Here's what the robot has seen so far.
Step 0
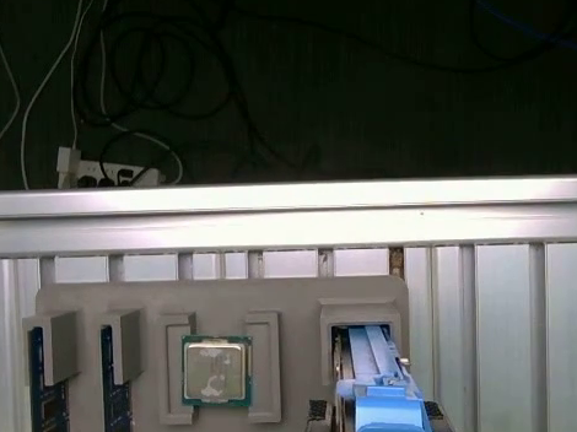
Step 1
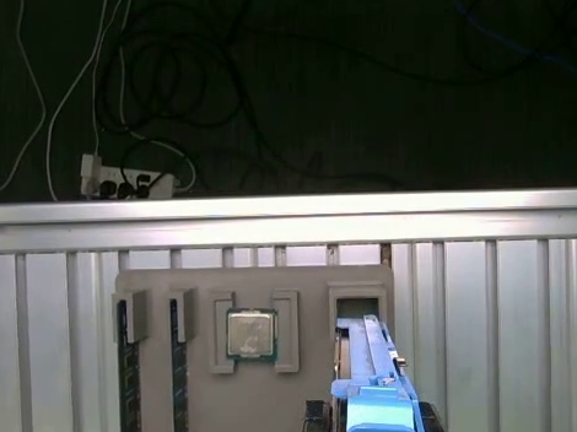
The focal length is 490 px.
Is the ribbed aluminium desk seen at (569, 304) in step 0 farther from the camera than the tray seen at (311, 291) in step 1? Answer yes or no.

no

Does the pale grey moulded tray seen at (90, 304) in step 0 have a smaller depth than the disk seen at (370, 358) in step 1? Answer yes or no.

no

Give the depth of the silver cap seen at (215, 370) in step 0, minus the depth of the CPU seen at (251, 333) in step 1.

-91 mm

